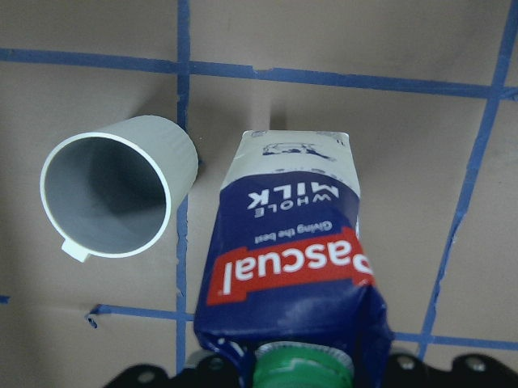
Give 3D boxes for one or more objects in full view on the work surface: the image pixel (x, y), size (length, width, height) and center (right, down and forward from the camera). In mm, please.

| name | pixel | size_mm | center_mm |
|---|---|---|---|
| white cup | [112, 191] | [88, 81, 95] | [-96, -13, 279] |

